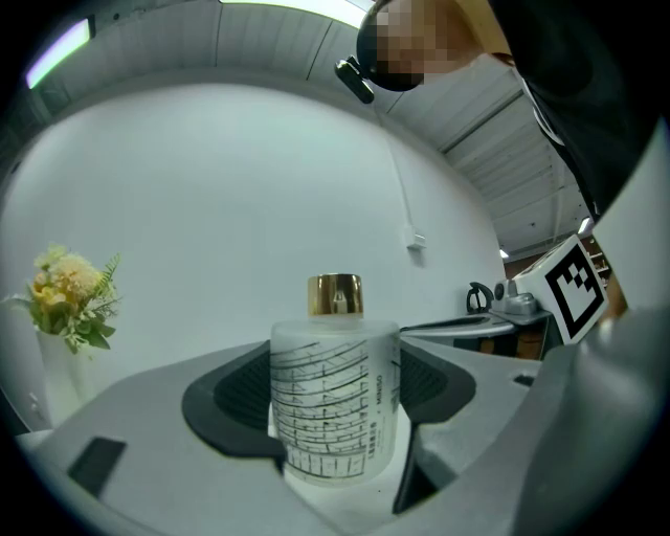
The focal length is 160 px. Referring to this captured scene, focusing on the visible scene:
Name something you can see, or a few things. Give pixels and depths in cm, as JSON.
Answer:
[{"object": "gold cap", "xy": [336, 293], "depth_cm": 7.7}]

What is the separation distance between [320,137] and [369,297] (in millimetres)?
611

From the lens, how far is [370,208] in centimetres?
52.8

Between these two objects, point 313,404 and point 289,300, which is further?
point 289,300

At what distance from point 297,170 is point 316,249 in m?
0.267

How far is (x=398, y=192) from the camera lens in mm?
611

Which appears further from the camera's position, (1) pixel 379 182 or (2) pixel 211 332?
(1) pixel 379 182

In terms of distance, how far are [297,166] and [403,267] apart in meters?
0.492

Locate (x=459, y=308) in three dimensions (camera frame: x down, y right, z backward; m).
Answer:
(0.210, 0.626, -0.667)

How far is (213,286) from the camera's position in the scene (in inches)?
12.25

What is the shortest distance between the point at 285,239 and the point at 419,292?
1.647 feet

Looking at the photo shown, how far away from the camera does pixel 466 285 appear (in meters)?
0.735

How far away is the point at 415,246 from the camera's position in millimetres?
572

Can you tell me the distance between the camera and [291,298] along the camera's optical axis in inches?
14.97

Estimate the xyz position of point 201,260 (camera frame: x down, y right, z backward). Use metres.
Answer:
(-0.016, -0.316, -0.308)

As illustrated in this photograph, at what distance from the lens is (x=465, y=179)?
1.101m

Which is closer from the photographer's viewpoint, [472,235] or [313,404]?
[313,404]

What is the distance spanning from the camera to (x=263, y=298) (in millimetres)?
354
